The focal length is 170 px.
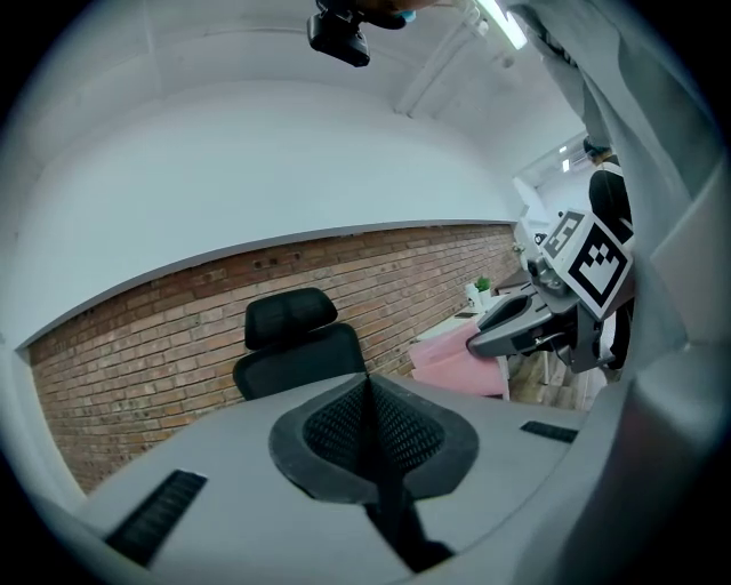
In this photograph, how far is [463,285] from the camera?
52.21 inches

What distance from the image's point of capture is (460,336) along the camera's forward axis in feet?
0.65

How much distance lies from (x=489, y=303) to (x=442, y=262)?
474 millimetres

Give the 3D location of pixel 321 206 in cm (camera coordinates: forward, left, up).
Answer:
(79.1, 20.7, 41.1)

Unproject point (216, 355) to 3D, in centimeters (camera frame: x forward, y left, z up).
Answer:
(61.2, 66.6, -30.2)

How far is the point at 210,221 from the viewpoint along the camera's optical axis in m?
0.57

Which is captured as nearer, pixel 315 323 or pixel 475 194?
pixel 315 323

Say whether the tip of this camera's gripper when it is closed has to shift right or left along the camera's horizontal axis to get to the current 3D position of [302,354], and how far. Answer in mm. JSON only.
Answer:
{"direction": "left", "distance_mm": 267}

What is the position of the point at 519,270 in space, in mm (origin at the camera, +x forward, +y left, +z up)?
(1970, -2232, 275)

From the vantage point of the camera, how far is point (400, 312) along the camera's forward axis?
3.375 ft

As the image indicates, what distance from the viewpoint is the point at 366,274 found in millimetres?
988

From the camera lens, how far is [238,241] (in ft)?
2.02

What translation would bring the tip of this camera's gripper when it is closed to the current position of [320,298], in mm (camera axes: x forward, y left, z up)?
(591, 187, 14)

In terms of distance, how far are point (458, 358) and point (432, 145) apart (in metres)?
1.91

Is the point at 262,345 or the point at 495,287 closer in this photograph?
the point at 262,345

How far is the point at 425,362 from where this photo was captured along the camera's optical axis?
0.21m

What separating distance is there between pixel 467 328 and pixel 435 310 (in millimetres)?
1028

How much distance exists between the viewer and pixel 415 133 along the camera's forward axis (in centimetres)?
123.6

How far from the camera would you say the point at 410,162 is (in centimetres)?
111.6

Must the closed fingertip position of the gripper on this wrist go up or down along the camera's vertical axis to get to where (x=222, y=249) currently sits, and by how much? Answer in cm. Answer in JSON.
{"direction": "up", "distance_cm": 22.0}

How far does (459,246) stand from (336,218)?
46.21 inches

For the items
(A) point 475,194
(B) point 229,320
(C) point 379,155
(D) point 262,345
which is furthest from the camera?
(A) point 475,194

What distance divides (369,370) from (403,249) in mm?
794

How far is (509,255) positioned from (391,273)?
206.0cm

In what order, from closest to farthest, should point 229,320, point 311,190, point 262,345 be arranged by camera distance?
point 262,345 < point 229,320 < point 311,190

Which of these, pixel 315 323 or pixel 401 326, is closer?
pixel 315 323

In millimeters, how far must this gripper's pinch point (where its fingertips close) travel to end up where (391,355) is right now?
912
